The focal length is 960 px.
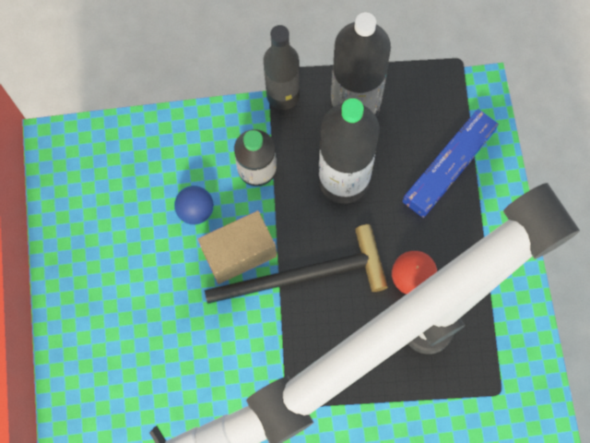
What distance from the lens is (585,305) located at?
2.223m

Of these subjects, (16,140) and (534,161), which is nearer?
(16,140)

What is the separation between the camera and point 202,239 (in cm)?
156.7

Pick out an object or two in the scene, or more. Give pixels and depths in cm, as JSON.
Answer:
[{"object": "bottle", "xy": [255, 157], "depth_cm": 156.8}, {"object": "hammer", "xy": [311, 272], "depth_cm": 160.2}]

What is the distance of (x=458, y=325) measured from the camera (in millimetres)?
1461

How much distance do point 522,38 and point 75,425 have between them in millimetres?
1489

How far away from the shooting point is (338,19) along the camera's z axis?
243.8 centimetres

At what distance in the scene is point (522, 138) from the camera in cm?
234.1

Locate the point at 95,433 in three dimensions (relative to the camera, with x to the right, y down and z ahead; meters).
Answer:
(-0.322, 0.342, 1.557)

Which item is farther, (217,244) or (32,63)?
(32,63)

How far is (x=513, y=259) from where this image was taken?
1.145 metres

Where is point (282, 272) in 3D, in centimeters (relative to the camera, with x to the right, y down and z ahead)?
(-2.1, 8.5, 160.5)

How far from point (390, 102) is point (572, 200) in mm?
779

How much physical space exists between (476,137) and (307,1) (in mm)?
943

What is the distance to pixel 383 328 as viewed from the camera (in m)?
1.180

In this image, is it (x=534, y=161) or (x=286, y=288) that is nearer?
(x=286, y=288)

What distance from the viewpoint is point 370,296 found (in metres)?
1.615

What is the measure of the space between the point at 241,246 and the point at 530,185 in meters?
0.997
